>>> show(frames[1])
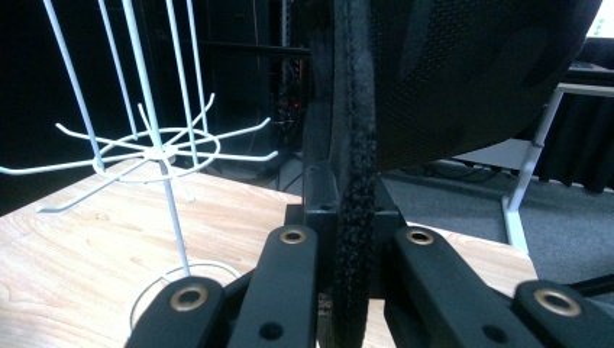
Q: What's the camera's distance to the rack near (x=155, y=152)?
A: Its depth is about 268 mm.
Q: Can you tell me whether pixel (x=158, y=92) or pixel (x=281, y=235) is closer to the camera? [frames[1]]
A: Pixel (x=281, y=235) sits closer.
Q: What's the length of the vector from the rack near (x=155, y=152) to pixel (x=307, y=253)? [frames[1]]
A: Around 241 mm, point to point.
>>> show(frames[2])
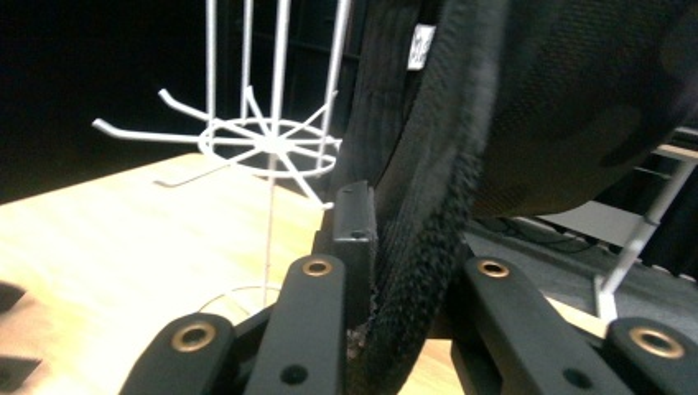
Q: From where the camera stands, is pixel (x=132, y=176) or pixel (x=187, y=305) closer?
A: Closer: pixel (x=187, y=305)
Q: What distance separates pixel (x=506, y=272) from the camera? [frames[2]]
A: I'd estimate 73 mm.
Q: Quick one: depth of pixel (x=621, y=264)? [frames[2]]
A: About 1494 mm from the camera.
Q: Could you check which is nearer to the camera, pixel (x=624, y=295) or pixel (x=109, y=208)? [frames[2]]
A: Pixel (x=109, y=208) is closer to the camera.
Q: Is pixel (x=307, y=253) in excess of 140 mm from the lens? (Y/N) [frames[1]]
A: N
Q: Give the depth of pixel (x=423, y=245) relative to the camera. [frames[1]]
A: About 71 mm from the camera.
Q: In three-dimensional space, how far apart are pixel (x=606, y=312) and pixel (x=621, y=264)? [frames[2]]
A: It comes to 214 mm.
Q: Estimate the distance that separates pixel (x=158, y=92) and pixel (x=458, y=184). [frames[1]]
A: Roughly 1780 mm.
